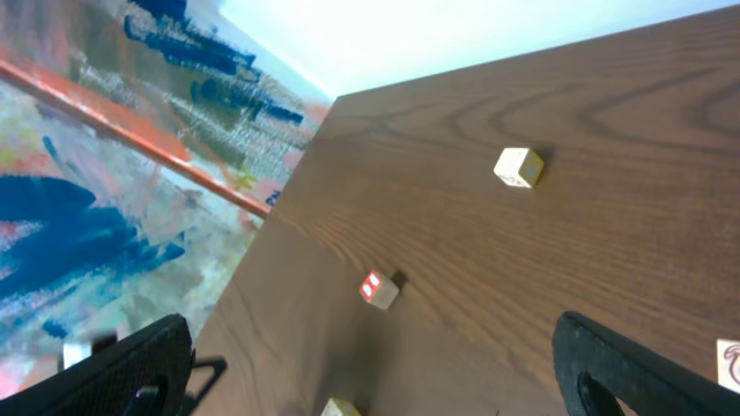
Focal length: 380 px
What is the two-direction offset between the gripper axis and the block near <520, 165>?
right: 14.7 centimetres; down: 4.3 centimetres
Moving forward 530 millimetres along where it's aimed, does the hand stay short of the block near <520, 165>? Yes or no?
no
